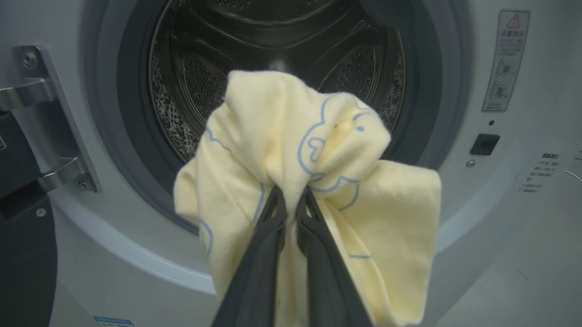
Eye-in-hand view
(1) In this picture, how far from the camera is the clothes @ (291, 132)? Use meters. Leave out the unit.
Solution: 0.099
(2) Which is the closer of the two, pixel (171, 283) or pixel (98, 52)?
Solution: pixel (98, 52)
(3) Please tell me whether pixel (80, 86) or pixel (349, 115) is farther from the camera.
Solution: pixel (80, 86)
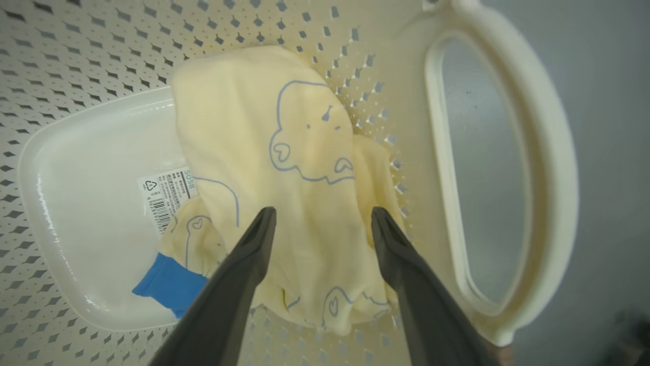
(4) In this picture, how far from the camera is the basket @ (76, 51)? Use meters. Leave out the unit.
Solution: 0.116
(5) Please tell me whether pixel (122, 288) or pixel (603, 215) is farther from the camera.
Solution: pixel (603, 215)
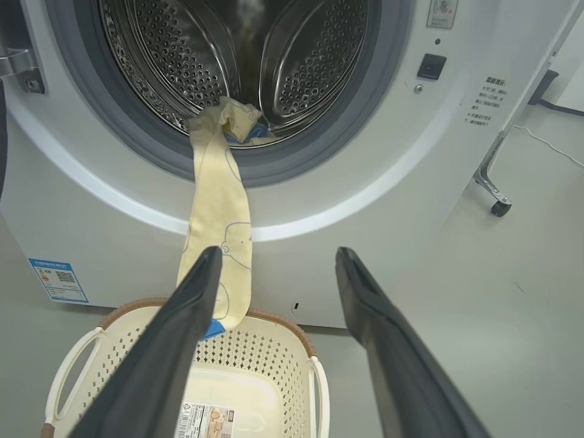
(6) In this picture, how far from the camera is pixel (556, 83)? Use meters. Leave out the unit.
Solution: 2.290
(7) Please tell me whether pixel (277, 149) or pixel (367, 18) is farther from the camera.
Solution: pixel (277, 149)
